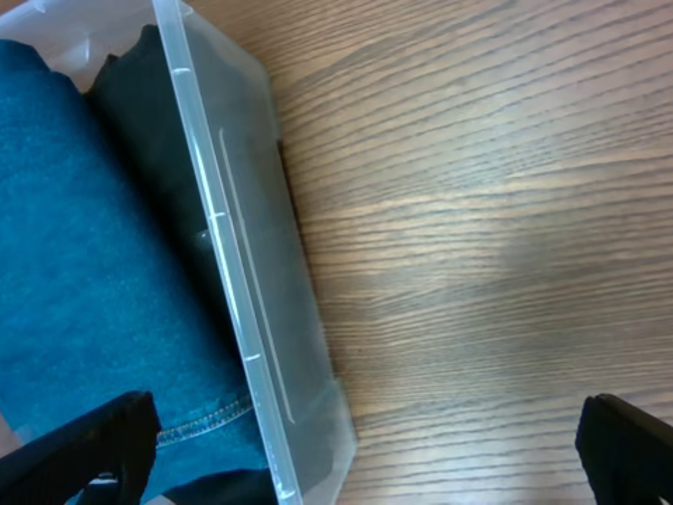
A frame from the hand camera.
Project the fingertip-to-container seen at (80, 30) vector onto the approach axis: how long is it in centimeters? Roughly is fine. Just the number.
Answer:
25
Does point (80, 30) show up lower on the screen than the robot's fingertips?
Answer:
no
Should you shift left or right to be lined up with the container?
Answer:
left
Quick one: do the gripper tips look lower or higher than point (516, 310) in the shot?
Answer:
lower
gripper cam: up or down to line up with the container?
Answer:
up
